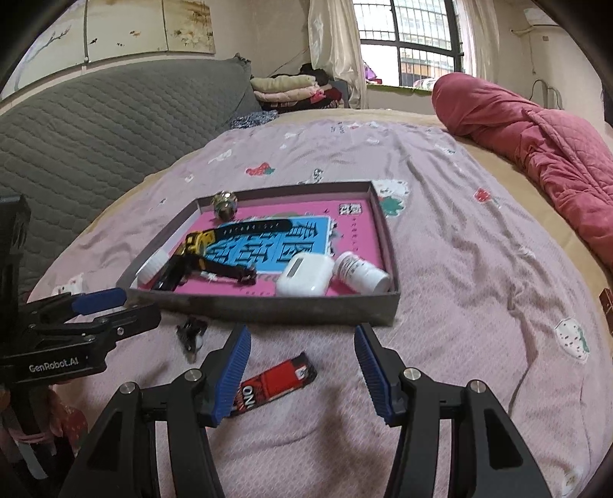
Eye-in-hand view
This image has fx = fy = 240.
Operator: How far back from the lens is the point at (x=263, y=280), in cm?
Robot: Roughly 23.4 cm.
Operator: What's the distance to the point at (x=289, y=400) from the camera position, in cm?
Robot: The depth is 15.2 cm.
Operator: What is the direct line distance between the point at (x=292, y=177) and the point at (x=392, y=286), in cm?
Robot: 36.0 cm
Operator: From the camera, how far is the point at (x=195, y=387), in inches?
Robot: Close to 2.7 in.
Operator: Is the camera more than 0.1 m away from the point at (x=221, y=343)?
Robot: yes
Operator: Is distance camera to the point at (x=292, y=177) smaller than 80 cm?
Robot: yes
